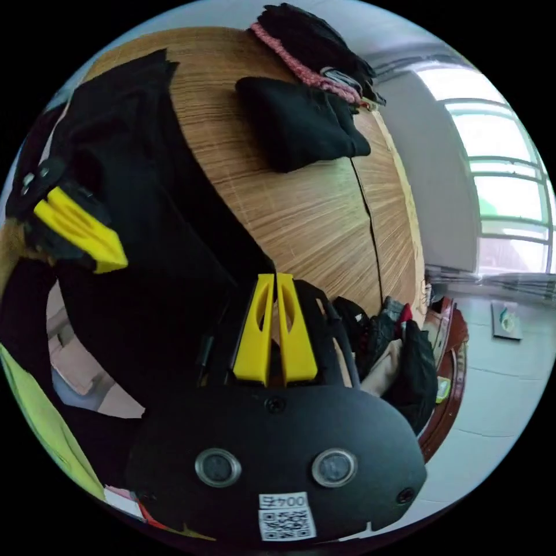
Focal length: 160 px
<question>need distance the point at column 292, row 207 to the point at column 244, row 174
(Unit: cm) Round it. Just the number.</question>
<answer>12</answer>
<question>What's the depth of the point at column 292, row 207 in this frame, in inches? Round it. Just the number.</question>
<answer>13</answer>
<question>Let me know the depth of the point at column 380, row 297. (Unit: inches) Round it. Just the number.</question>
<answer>24</answer>
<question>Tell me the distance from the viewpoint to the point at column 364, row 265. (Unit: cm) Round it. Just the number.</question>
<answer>52</answer>
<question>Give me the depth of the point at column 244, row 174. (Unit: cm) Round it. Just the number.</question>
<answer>27</answer>
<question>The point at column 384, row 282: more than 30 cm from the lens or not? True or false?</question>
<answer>true</answer>
